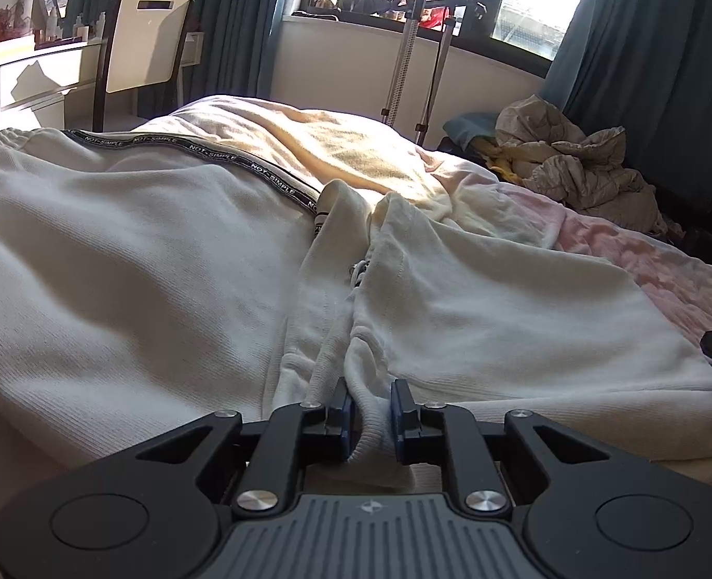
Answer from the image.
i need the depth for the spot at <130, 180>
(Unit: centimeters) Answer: 20.7 cm.
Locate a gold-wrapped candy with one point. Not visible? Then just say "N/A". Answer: N/A
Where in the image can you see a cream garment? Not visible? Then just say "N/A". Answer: <428, 322>
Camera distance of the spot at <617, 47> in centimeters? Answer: 111.6 cm.
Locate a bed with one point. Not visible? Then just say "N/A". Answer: <651, 270>
